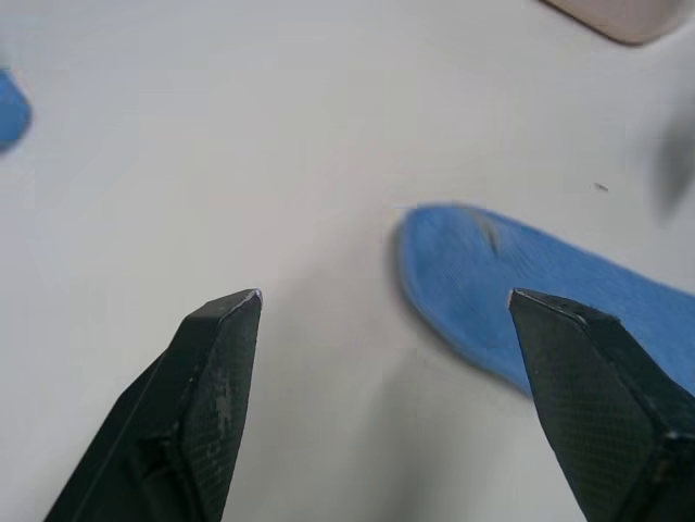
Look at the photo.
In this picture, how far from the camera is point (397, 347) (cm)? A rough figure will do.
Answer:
Point (397, 347) sits about 15 cm away.
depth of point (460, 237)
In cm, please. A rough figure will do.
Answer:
The camera is 18 cm from point (460, 237).
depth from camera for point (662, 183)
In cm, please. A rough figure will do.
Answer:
About 23 cm from the camera.
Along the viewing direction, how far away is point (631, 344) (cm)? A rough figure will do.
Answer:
Estimated at 7 cm.
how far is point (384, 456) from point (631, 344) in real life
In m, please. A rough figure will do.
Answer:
Looks like 0.08 m.
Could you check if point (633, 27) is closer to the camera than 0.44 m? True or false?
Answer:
true
